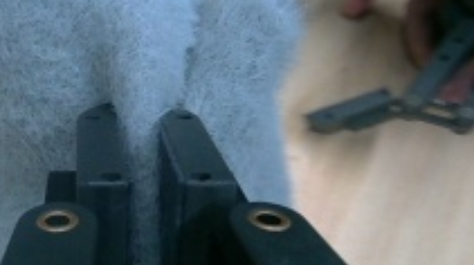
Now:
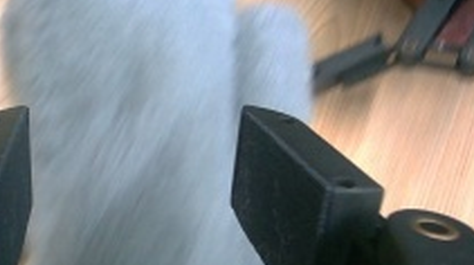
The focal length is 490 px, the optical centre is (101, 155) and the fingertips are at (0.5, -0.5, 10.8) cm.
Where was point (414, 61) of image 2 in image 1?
[414, 113]
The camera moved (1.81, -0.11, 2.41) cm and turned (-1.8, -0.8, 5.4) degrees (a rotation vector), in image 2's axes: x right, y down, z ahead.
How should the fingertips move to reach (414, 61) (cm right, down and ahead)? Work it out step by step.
Match in image 1: (414, 113)
Lens distortion: small
Corrected for the turn = (414, 113) rotated by (1.8, 0.8, -5.4) degrees = (419, 67)
Parallax in y = 67 - 61 = 6 px, too small to triangulate
Estimated depth: about 20.3 cm
Right of the camera = (x - centre x) * depth / focal length = (414 - 101) * 20.3 / 490 = 13.0 cm
Down from the camera = (y - centre y) * depth / focal length = (61 - 155) * 20.3 / 490 = -3.9 cm
From the fingertips = (right, down, depth) - fingertips = (13.0, -3.9, 20.3) - (0.5, -0.5, 10.8) = (12.5, -3.4, 9.5) cm
Between the fingers? no
